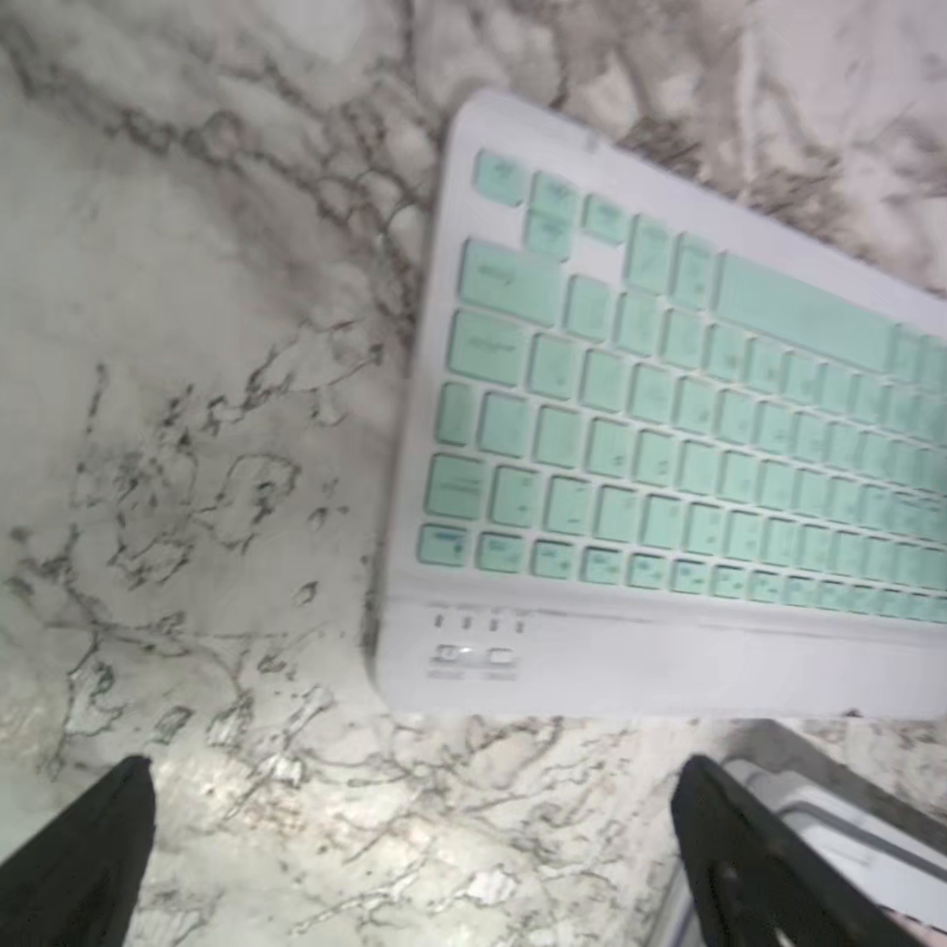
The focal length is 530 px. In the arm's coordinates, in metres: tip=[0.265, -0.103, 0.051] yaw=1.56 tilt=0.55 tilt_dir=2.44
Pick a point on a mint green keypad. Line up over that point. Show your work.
Mint green keypad: at (702, 432)
Going straight down, the gripper lands at: (349, 689)
Error right in the picture ≈ 0.114 m
Error up in the picture ≈ 0.060 m
Picture right, in the arm's axes = (cos(yaw), sin(yaw)) = (cos(1.56), sin(1.56)) = (0.011, 1.000)
Picture up, in the arm's axes = (-sin(yaw), cos(yaw)) = (-1.000, 0.011)
Move = error right · picture right + error up · picture up = 0.114 · (0.011, 1.000) + 0.060 · (-1.000, 0.011) = (-0.059, 0.115) m
Target = tip + move = (0.265, -0.103) + (-0.059, 0.115) = (0.206, 0.012) m
Length of the move = √((-0.059)² + 0.115²) = 0.129 m
Lined up before the move (within 0.02 m)? 0.129 ≥ 0.02, so no
